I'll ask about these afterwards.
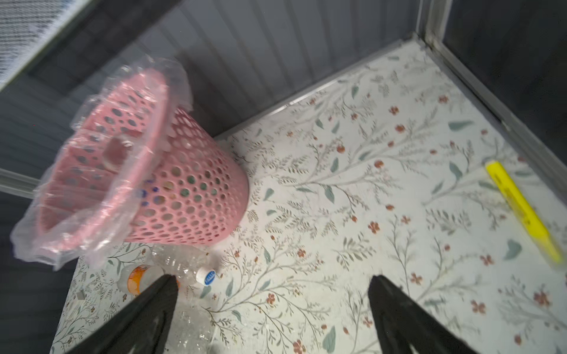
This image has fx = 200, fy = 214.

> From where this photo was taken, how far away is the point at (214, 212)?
Roughly 0.356 m from the viewpoint.
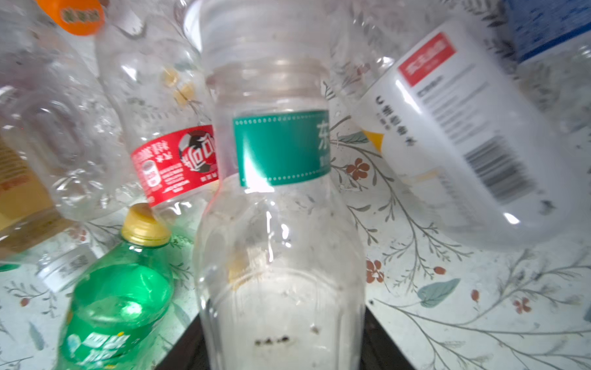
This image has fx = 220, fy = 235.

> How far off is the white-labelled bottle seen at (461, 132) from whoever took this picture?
About 0.100 m.
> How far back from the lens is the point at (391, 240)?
0.173 m from the camera.
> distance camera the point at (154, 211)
I'd estimate 0.125 m.
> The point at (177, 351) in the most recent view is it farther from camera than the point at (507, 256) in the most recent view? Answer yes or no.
no
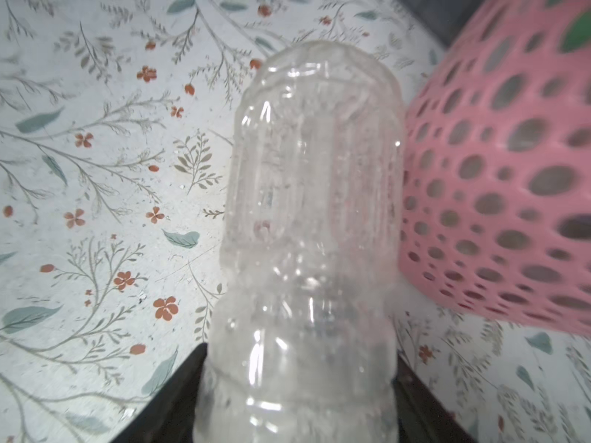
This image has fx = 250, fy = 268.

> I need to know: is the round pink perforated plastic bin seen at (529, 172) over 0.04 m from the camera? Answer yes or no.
yes
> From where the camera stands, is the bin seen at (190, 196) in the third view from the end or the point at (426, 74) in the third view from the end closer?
It's the bin seen at (190, 196) in the third view from the end.
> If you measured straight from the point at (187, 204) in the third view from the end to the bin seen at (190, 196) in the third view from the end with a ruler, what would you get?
It comes to 0.012 m.
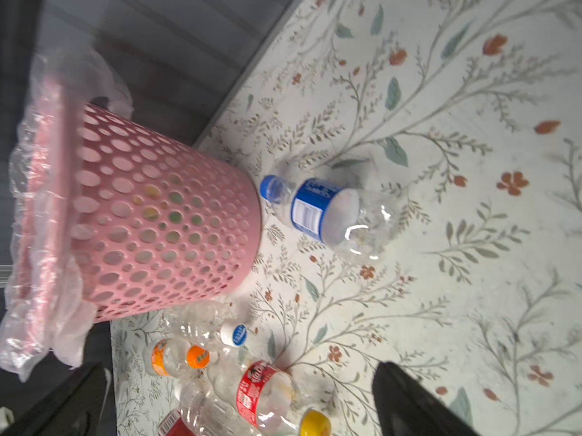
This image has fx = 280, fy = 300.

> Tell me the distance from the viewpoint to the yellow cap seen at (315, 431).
Its depth is about 0.269 m.
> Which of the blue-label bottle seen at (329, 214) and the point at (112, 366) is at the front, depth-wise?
The blue-label bottle seen at (329, 214) is the nearer one.
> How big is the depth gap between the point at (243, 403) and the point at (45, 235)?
Close to 0.131 m.
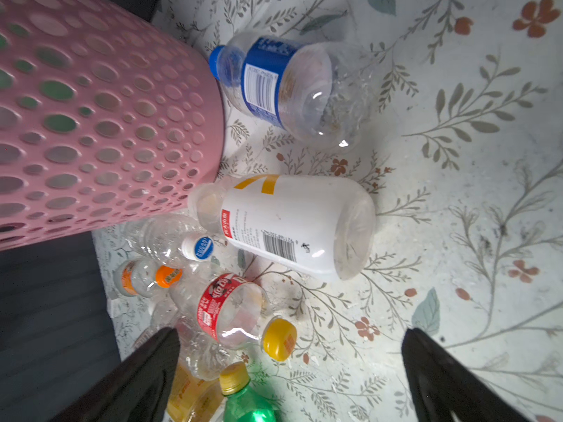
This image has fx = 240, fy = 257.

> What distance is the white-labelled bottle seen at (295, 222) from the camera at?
The depth is 0.141 m.
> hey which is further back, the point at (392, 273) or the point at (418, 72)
It would be the point at (392, 273).
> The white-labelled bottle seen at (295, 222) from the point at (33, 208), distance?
Estimated: 0.188 m.
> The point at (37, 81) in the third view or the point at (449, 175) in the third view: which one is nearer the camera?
That's the point at (449, 175) in the third view.
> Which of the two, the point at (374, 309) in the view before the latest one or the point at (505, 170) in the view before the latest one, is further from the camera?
The point at (374, 309) in the view before the latest one.
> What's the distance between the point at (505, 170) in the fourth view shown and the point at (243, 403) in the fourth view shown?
Around 0.312 m, point to point.
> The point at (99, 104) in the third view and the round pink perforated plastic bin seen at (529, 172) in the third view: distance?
Looks like 0.296 m.
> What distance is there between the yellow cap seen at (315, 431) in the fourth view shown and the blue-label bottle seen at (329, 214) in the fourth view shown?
They're about 0.191 m apart.
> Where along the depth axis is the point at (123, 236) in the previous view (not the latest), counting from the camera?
Roughly 0.224 m.
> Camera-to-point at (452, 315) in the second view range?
That's 0.175 m.
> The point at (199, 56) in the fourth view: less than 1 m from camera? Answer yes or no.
yes
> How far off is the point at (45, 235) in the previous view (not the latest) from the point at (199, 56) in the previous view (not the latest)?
Straight line: 0.362 m.
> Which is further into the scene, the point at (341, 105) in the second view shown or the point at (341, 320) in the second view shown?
Probably the point at (341, 105) in the second view shown.
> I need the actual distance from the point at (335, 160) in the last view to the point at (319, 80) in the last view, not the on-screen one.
Just about 0.071 m.
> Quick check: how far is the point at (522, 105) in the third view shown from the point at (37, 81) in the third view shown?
Straight line: 0.331 m.
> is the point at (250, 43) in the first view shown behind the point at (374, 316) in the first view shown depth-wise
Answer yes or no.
yes
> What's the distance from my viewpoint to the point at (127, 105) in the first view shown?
The camera is 0.370 m from the point at (127, 105) in the first view shown.
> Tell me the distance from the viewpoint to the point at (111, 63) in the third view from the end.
Roughly 0.223 m.
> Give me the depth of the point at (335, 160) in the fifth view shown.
Looks like 0.194 m.
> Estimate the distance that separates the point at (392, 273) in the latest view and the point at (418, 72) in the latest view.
Approximately 0.131 m.
